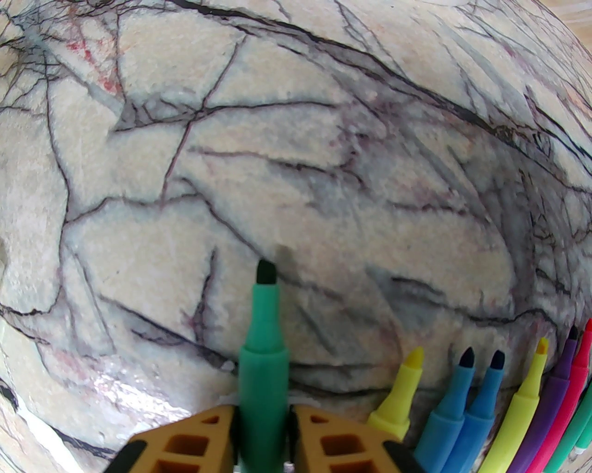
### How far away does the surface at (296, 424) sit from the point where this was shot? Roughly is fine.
around 7 cm

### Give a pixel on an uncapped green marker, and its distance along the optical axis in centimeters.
(263, 351), 8 cm

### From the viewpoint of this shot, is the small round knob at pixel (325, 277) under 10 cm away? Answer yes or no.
I don't see any small round knob in this image.

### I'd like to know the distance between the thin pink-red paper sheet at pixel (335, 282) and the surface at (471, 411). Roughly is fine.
I can't see the thin pink-red paper sheet here.

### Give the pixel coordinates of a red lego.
No red lego in view, so I can't say.

